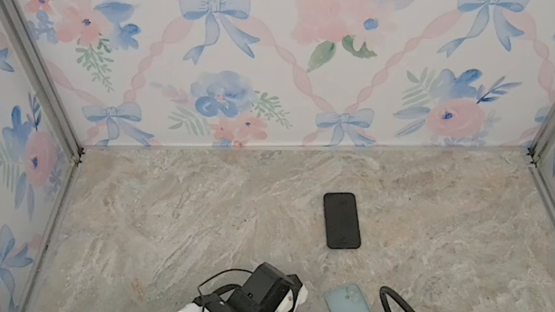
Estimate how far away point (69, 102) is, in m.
1.16
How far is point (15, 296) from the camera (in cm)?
101.0
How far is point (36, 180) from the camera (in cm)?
110.5
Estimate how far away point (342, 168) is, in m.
1.20
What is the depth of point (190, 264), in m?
1.02
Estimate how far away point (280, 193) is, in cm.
114.9
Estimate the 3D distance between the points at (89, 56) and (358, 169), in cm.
67.2
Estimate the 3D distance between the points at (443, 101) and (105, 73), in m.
0.79
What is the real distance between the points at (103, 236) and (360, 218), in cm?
57.4
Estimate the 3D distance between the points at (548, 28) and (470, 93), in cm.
20.1
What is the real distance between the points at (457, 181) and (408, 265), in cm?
28.7
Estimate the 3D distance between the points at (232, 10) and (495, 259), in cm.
75.7
